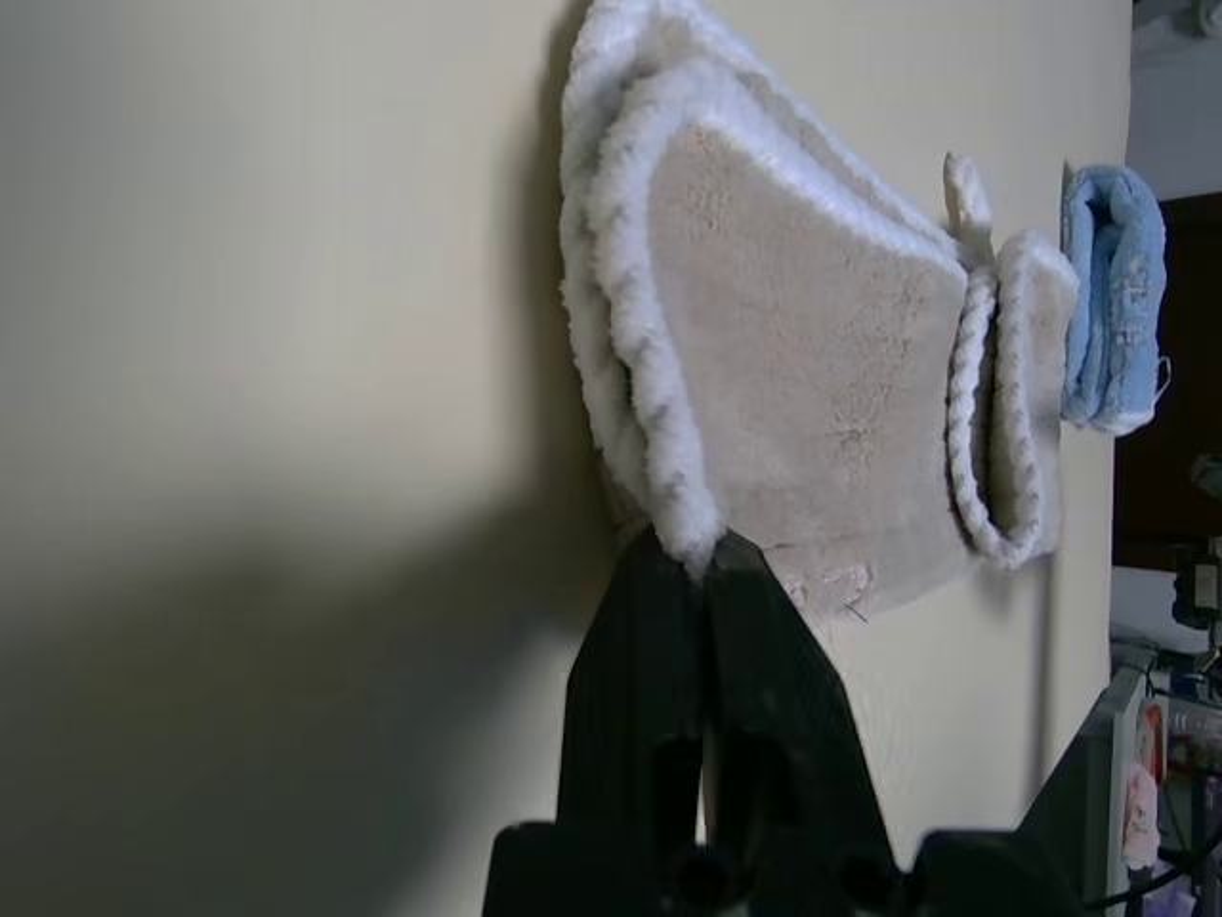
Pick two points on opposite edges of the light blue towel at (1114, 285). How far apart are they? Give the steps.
Actual size ≈ 16.9 cm
Opposite edges: (1114, 167), (1114, 434)
Size in the image = 434 − 167 = 267 px
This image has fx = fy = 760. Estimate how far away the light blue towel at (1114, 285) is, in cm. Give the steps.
Depth = focal length × actual size / size in the image = 760 × 16.9 / 267 = 48.1 cm
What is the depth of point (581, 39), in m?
0.130
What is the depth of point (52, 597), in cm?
8.6
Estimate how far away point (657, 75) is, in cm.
11.8
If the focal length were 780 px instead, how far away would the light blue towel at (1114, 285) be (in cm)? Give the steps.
Depth = focal length × actual size / size in the image = 780 × 16.9 / 267 = 49.4 cm
